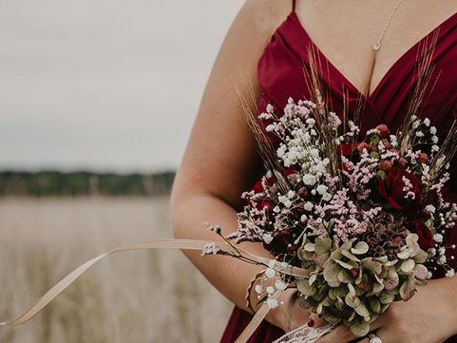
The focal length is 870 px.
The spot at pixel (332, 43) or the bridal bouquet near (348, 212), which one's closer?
The bridal bouquet near (348, 212).
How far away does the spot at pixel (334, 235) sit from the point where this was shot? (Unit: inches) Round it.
38 inches.
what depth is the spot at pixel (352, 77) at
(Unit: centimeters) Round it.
122 centimeters.
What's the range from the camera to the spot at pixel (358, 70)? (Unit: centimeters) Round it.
122 centimeters.
